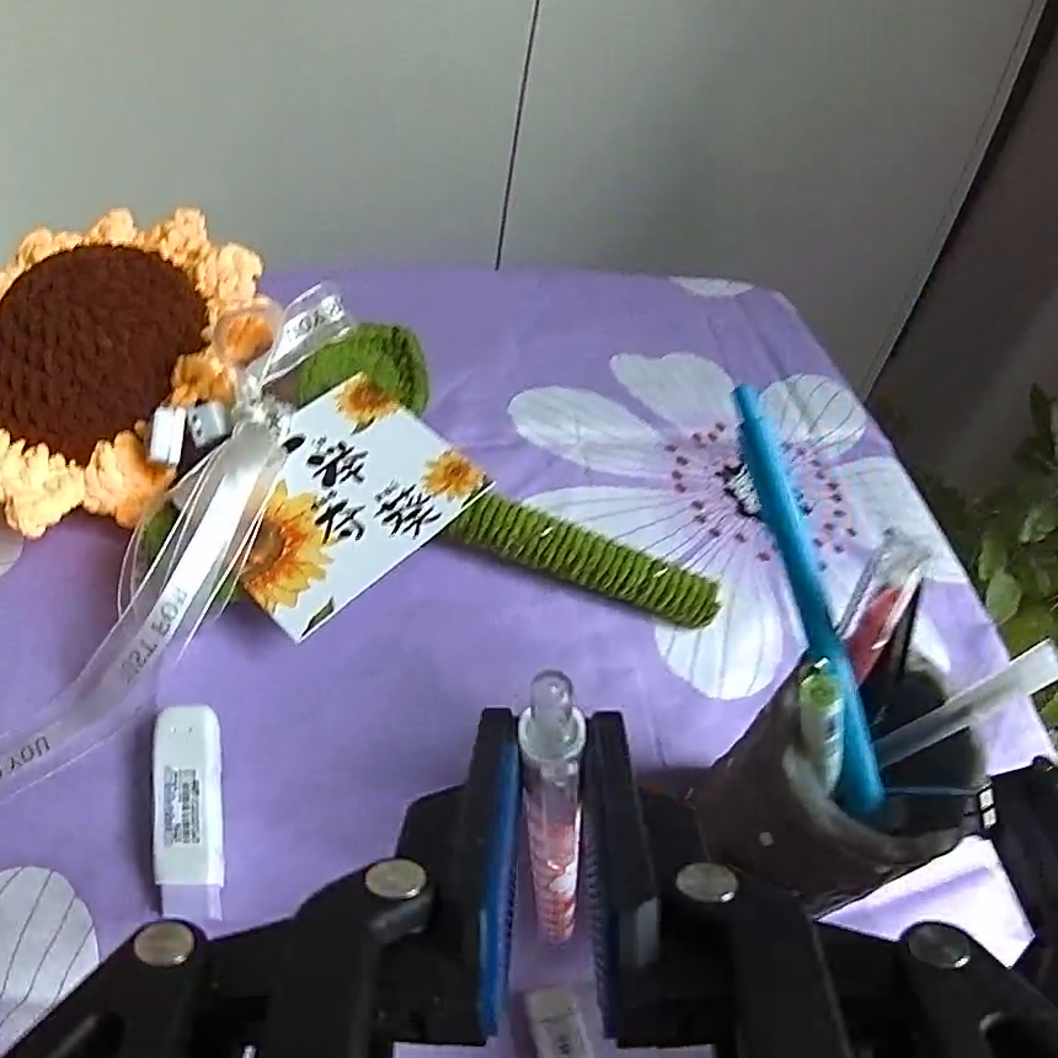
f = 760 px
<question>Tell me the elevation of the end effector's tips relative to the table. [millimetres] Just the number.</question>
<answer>141</answer>
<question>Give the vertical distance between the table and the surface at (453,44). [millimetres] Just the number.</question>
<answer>111</answer>
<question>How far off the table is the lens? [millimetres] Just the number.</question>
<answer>262</answer>
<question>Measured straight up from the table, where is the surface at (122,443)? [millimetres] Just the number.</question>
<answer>34</answer>
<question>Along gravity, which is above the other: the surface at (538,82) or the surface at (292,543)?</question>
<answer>surface at (538,82)</answer>
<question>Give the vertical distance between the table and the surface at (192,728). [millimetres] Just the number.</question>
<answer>18</answer>
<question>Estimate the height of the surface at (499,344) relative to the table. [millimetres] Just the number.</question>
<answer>0</answer>
